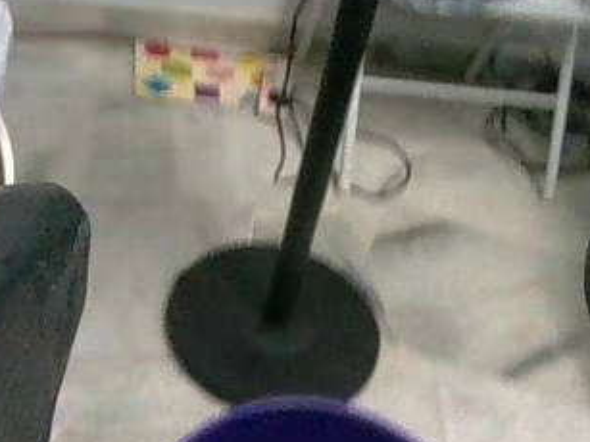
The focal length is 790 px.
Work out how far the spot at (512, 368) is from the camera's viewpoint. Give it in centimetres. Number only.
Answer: 110.2
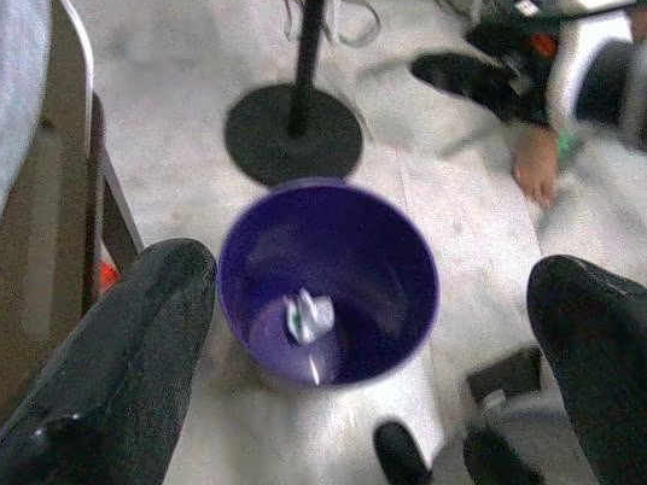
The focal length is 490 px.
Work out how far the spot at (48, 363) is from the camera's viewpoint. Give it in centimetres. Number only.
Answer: 6.4
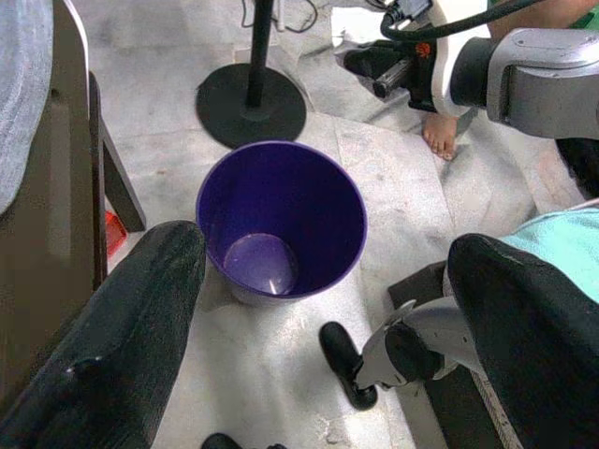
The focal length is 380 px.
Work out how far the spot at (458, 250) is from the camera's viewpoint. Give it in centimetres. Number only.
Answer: 9.8
